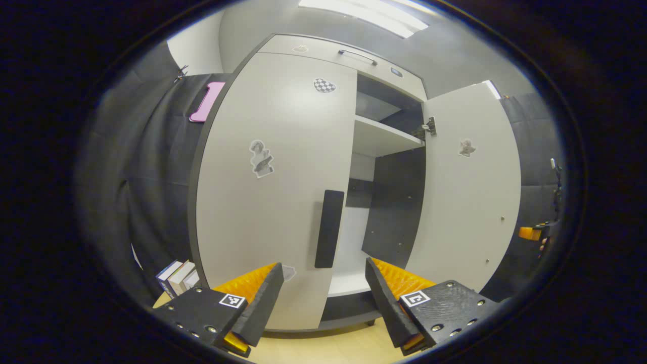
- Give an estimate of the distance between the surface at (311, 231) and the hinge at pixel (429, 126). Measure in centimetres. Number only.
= 44
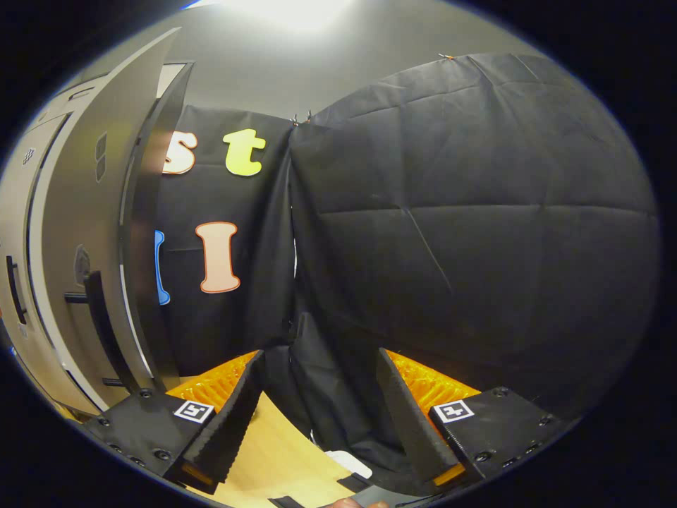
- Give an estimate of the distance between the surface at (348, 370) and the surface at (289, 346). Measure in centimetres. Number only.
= 28
